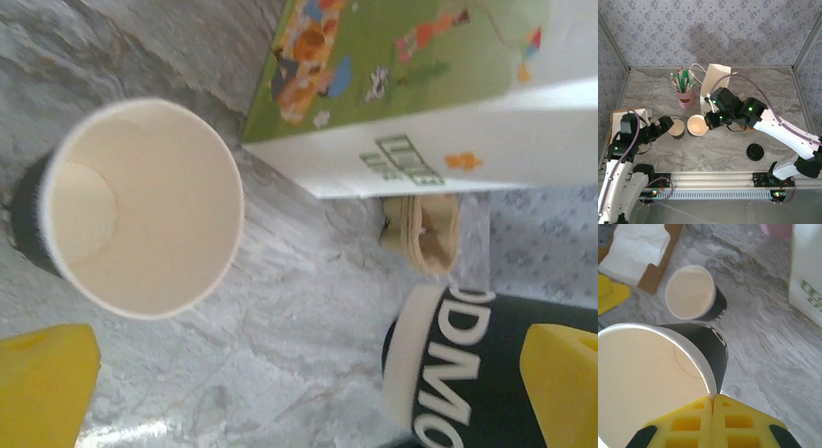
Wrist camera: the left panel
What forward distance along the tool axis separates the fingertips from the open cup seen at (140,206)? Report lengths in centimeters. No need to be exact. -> About 15 centimeters
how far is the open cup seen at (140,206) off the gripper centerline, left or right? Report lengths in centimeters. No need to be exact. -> Left 10 centimeters
